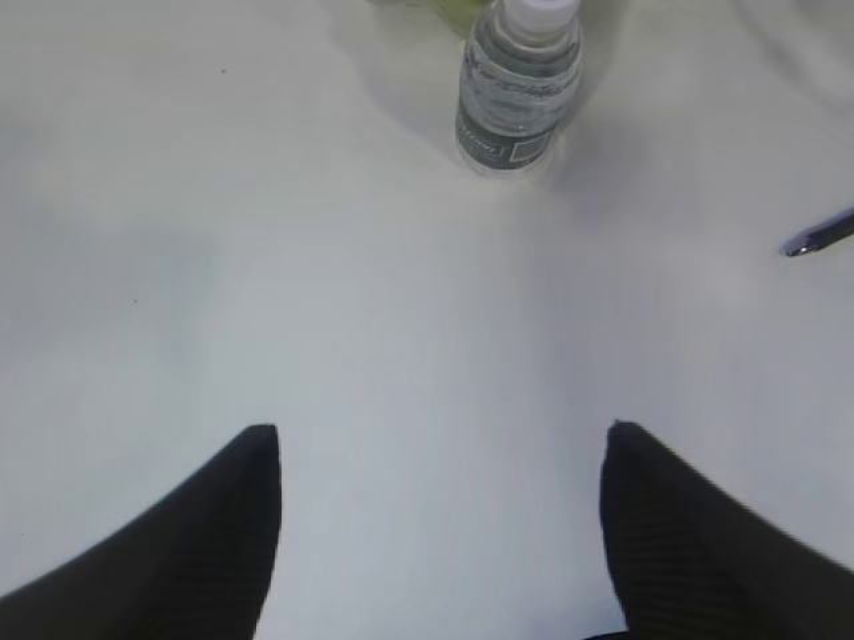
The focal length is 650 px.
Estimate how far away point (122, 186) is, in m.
0.432
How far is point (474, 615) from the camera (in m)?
0.392
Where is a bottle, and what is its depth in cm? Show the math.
Location: (521, 79)
Endpoints: (460, 79), (577, 90)
Apparent size = sqrt((577 - 460)**2 + (90 - 79)**2) = 118 px
Physical size ~ 5.9 cm
Distance from the camera = focal length * physical size / apparent size = 650 * 5.9 / 118 = 32.5 cm
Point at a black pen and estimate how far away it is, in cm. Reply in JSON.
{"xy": [802, 243], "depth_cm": 41.7}
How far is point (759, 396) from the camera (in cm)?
40.8
